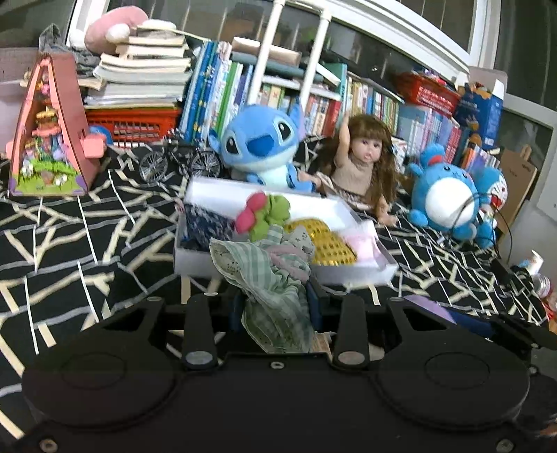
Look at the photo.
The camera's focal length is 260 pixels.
Prompt: Find the difference in distance from the camera, point x=337, y=262 versus point x=229, y=385. I need it in cm. Round it.
Response: 28 cm.

Prompt: Distance of point x=69, y=165 from the lens in cm? Round it.
Response: 34 cm.

Prompt: How far back from the lens is point x=292, y=207 in cm? Round it.
Response: 49 cm.

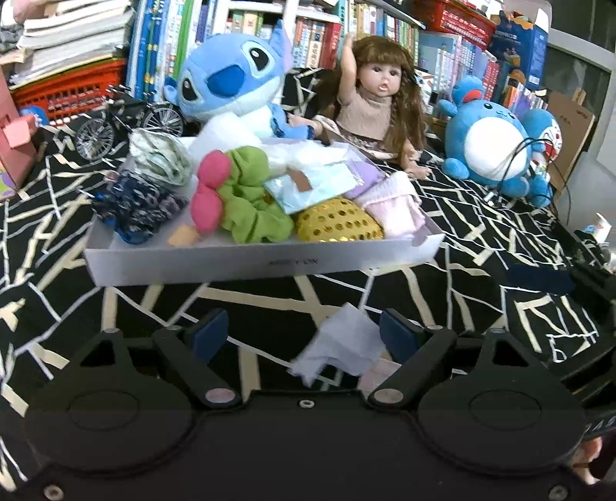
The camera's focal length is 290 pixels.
Prompt: Find the difference in distance from the camera, point x=432, y=38 versus point x=444, y=313. I need it in cm. Round it.
Response: 30 cm.

Prompt: Distance of point x=297, y=22 from the lens in cm? Round it.
Response: 40 cm.

Prompt: How far back from the lens is point x=515, y=259 in cm? Round it.
Response: 32 cm.

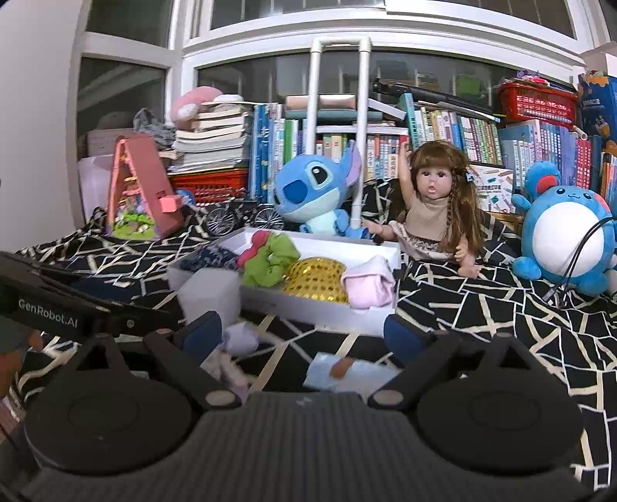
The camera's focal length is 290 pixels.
Prompt: Find the difference in distance from the camera, point x=160, y=129 versus point x=517, y=97. I need it in cm. Round it.
Response: 25 cm.

Prompt: Distance of point x=344, y=287 from the lens in cm? Round it.
Response: 34 cm.

Prompt: How far back from the lens is point x=264, y=100 in cm? Round it.
Response: 90 cm.

